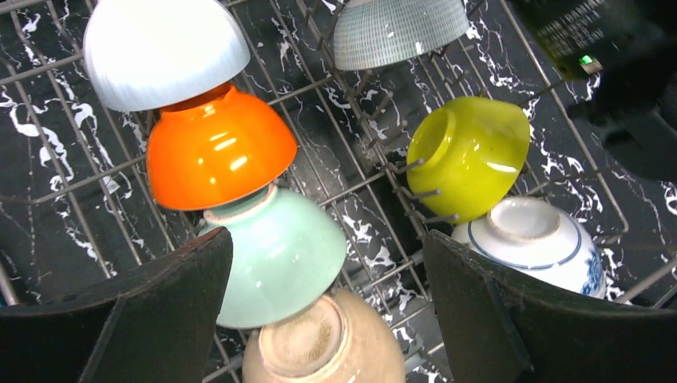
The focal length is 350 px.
**Question:** Looking down from my wrist, is the yellow bowl at pixel (471, 136) off to my left?
**Answer:** No

**Question:** From fingertips to the white bowl at pixel (165, 49), what's the distance? Tell me briefly.
**Answer:** Roughly 16.6 cm.

**Question:** how far till the fingertips are even with the yellow bowl at pixel (471, 136)
Tell me briefly.
**Answer:** 11.2 cm forward.

